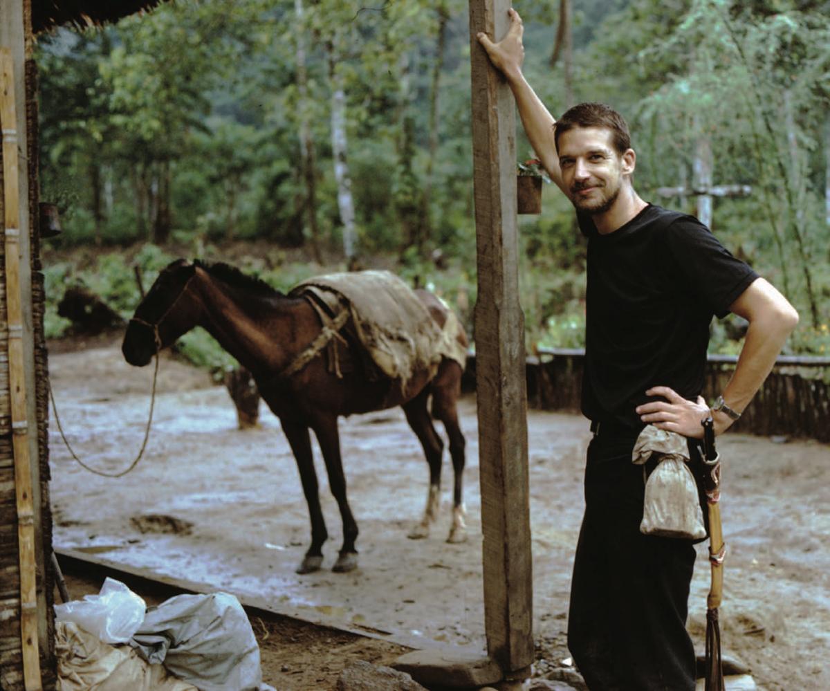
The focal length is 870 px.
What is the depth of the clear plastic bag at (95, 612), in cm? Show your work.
Opposite edges: (55, 605), (131, 640)
Actual span ~ 29.0 cm
Span in pixels = sqrt((131 - 55)**2 + (640 - 605)**2) = 84 px
Depth = focal length * actual span / span in pixels = 870 * 29.0 / 84 = 300.4 cm
